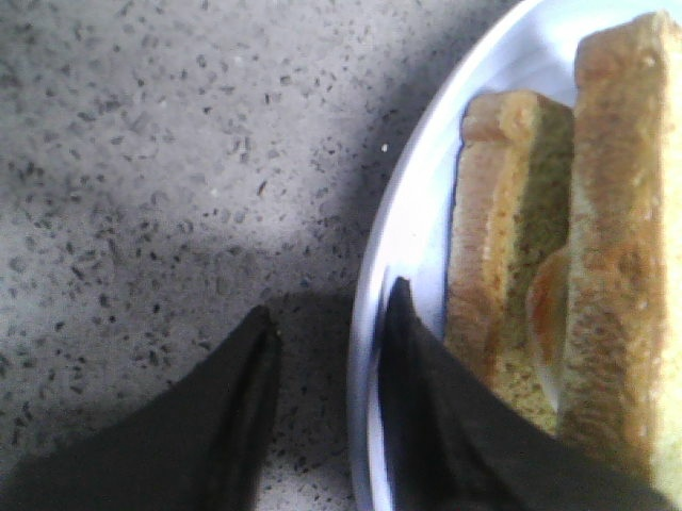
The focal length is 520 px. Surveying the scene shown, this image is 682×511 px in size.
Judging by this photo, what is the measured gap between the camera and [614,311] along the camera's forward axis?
0.346ft

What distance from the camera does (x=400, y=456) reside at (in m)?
0.100

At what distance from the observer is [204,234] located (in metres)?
0.123

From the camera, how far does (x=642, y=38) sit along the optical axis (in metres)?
0.111

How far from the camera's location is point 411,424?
0.305 feet

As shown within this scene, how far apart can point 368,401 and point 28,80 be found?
0.317 ft

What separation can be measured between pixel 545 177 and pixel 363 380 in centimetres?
7.2

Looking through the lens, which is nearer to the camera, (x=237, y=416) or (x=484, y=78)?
(x=237, y=416)

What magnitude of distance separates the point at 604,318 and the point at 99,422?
0.108 meters

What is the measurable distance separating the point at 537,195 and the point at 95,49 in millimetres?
110

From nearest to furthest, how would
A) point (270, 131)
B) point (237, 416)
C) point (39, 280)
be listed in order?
point (237, 416) → point (39, 280) → point (270, 131)

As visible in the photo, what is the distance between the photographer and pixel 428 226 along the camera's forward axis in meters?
0.143

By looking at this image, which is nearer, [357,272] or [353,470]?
[353,470]

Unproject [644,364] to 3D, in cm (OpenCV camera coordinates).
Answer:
(5.7, 2.5, 10.0)

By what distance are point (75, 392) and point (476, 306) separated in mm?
96

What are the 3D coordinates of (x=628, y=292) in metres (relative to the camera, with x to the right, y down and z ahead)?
(0.057, 0.012, 0.104)

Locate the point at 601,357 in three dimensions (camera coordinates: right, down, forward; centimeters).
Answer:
(5.2, 2.5, 10.5)

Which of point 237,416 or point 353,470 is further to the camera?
point 353,470

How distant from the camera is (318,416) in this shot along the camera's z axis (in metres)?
0.138

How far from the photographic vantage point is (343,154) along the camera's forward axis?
0.458ft

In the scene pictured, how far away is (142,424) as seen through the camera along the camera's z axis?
2.85 inches

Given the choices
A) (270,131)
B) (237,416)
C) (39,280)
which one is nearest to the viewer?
(237,416)

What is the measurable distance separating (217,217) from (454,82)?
0.206 feet
